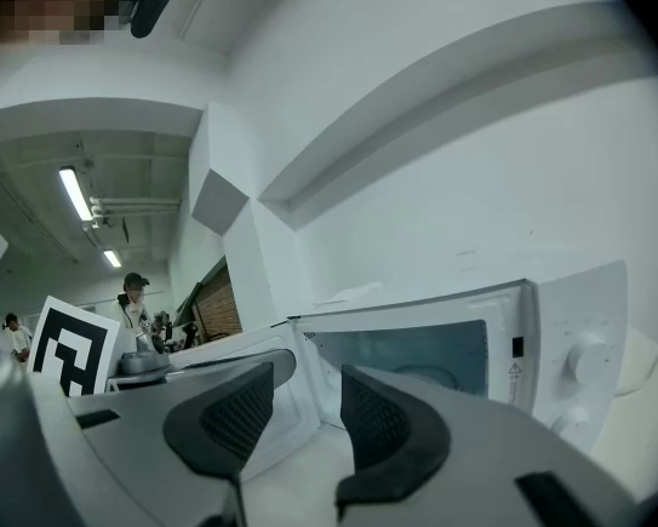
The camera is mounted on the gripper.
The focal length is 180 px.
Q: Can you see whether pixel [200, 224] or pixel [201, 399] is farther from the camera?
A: Pixel [200, 224]
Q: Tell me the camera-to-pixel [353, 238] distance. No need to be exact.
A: 25 in
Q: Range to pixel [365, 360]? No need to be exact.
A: 19 in
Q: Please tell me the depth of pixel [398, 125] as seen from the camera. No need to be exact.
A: 19 in
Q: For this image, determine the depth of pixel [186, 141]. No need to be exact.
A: 65 in
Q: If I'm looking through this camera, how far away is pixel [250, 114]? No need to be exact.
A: 29 in
